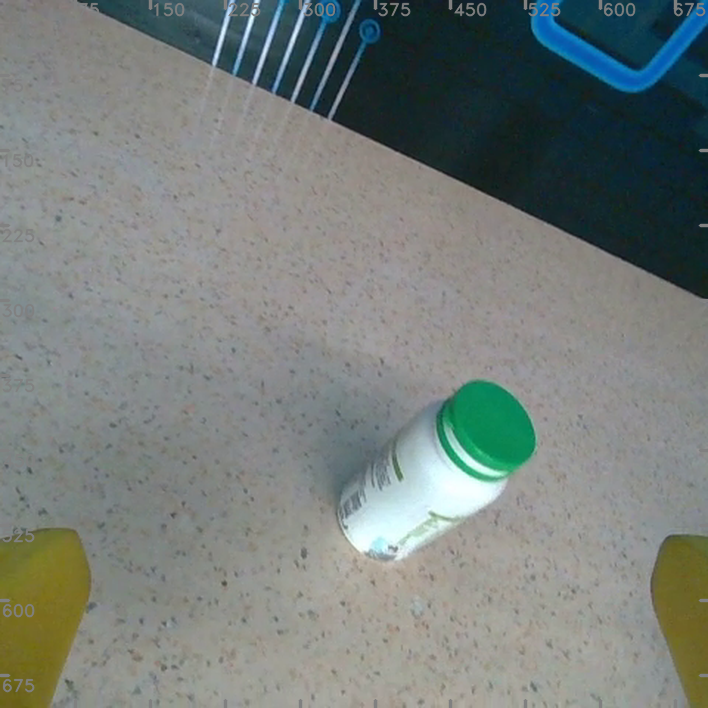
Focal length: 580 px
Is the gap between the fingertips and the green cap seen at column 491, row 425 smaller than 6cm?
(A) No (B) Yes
(A) No
